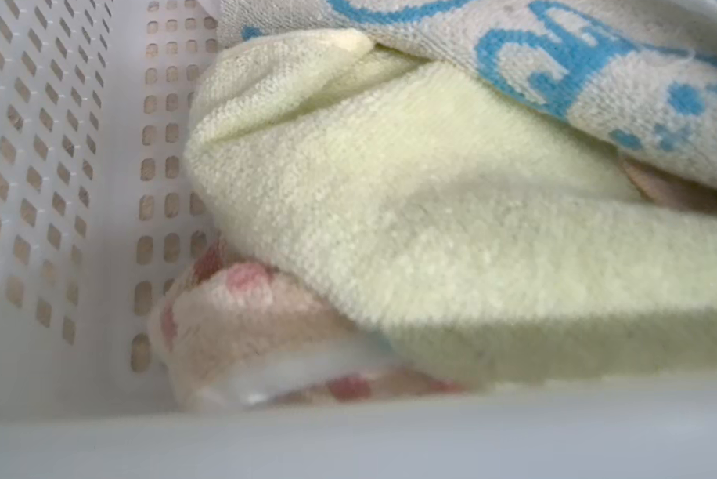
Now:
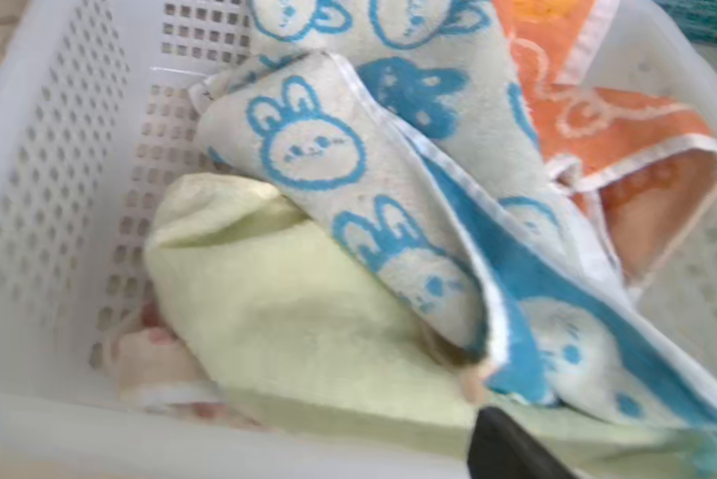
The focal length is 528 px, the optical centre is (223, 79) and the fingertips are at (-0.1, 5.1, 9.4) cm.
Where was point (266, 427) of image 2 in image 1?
[476, 388]
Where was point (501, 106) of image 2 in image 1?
out of view
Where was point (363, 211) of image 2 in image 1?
[521, 22]
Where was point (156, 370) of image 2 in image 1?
[253, 334]
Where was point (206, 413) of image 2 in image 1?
[354, 393]
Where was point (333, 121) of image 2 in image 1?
out of view
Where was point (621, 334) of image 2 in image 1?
out of view
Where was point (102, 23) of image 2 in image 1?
out of view
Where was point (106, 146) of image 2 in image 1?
[99, 72]
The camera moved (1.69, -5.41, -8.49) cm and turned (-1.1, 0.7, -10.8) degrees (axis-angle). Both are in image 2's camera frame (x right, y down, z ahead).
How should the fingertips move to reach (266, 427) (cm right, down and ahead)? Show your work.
Match in image 1: (476, 388)
Lens distortion: small
With the camera's turn undone = (476, 388) rotated by (1.1, -0.7, 10.8) degrees = (405, 414)
Shift in x = 405 - 266 = 139 px
Pixels from centre = 405 - 223 = 182 px
Depth = (focal length * move right - pixels from centre * move ahead) / shift = (528 * 1.69 - 182 * (-8.49)) / 139 = (892.32 - (-1545.18)) / 139 = 2437.5 / 139 = 17.5 cm
Right of the camera ≈ 1.4 cm
Down from the camera ≈ 10.8 cm
From the fingertips = (right, down, depth) - fingertips = (1.4, 10.8, 17.5) - (-0.1, 5.1, 9.4) = (1.5, 5.7, 8.1) cm
Would closing now pinch that exact spot? no
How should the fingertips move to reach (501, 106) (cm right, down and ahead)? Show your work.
Match in image 1: out of view, so can't triangulate
Depth ≈ 24.0 cm
Right of the camera = (x - centre x) * depth / focal length = (501 - 223) * 24.0 / 528 = 12.6 cm
Down from the camera = (y - centre y) * depth / focal length = (106 - 79) * 24.0 / 528 = 1.2 cm
From the fingertips = (right, down, depth) - fingertips = (12.6, 1.2, 24.0) - (-0.1, 5.1, 9.4) = (12.7, -3.9, 14.6) cm
Would closing now pinch that exact spot? no
